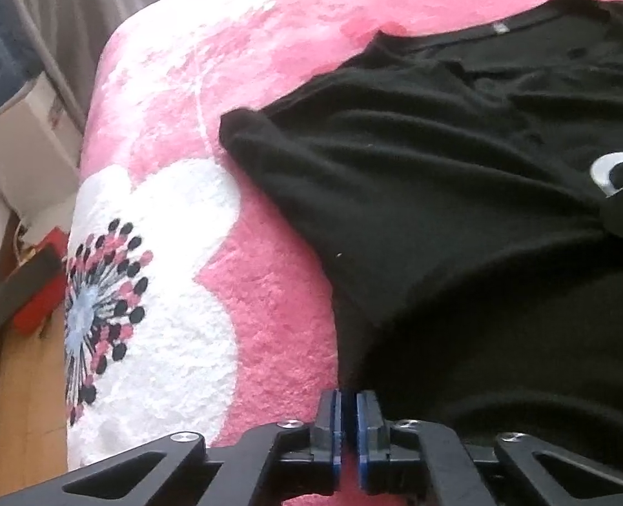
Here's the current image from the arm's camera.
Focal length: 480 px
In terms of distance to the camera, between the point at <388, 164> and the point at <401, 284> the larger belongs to the point at <388, 164>.
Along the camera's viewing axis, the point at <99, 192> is 32.6 centimetres out.
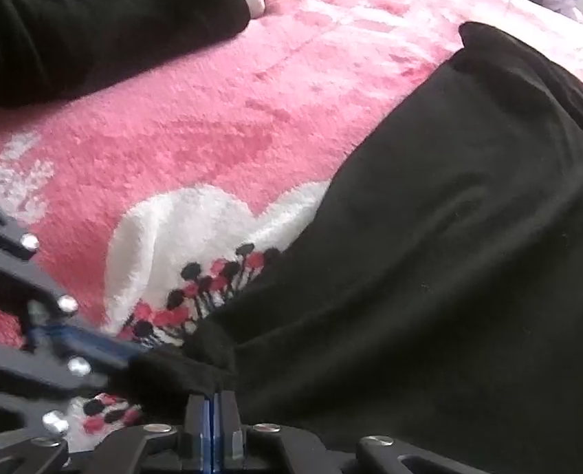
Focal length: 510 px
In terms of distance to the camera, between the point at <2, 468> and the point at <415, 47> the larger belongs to the point at <415, 47>.
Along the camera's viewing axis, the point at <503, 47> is 47.4 centimetres out.
